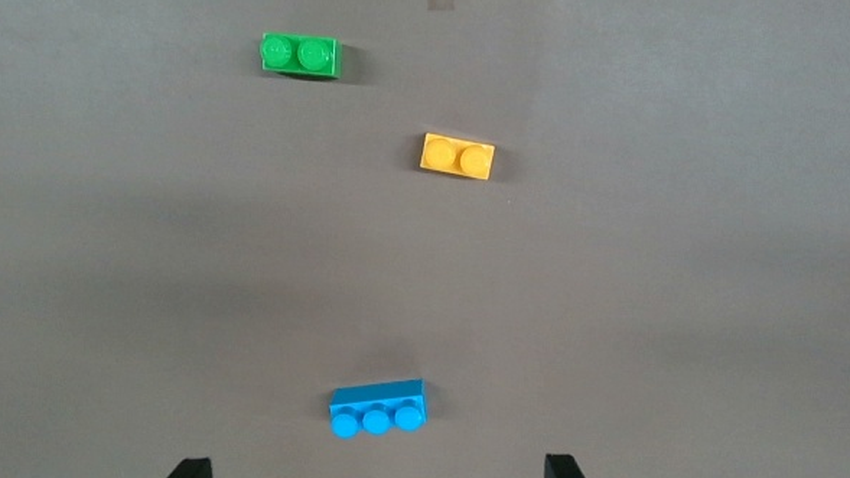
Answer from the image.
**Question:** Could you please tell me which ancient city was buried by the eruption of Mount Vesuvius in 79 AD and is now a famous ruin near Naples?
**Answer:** The city was Pompeii.

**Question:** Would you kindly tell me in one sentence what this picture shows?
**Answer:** It shows a few colourful toy bricks resting on a grey surface, seen from above by a gripper's camera.

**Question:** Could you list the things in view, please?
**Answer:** Green brick, yellow-orange brick, blue brick, two dark gripper tips

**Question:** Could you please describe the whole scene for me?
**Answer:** Three toy building bricks, one green, one yellow-orange and one blue, lie spread out on a plain grey surface. The tips of two dark gripper fingers can be seen at the bottom edge of the photo.

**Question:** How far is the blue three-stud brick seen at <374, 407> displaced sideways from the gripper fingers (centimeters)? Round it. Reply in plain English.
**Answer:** For the blue three-stud brick seen at <374, 407>: 3 cm to the left.

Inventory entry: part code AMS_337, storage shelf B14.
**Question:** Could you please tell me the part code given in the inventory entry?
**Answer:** AMS_337

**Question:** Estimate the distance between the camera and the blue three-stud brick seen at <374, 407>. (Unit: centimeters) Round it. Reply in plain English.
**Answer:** Roughly 56 cm from the viewpoint.

